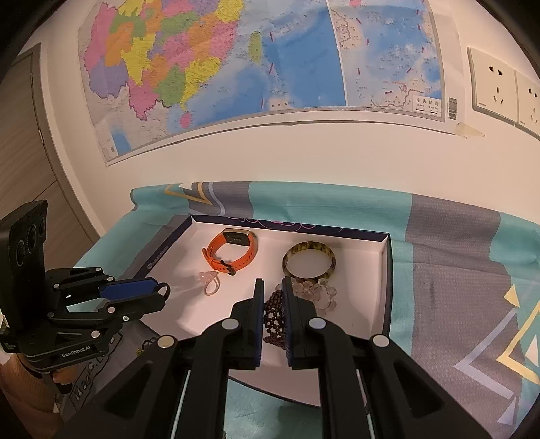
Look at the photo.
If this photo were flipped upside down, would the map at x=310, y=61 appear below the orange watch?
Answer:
yes
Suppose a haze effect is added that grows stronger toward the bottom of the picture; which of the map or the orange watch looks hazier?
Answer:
the orange watch
